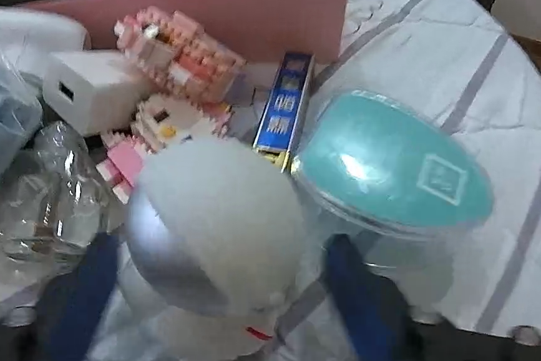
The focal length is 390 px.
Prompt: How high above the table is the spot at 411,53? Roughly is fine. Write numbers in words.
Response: zero centimetres

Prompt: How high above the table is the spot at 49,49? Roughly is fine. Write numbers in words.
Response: three centimetres

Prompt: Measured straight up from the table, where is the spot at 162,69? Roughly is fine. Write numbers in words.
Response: three centimetres

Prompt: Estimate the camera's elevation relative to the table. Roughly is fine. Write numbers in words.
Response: thirteen centimetres

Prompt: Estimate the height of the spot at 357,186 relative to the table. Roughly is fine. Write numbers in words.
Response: three centimetres

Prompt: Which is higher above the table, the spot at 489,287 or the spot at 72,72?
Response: the spot at 72,72

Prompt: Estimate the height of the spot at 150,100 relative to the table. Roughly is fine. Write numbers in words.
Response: two centimetres

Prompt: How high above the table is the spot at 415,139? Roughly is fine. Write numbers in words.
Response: three centimetres

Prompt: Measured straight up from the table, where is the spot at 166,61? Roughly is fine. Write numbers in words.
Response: four centimetres

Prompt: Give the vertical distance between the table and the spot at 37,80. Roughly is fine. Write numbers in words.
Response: three centimetres

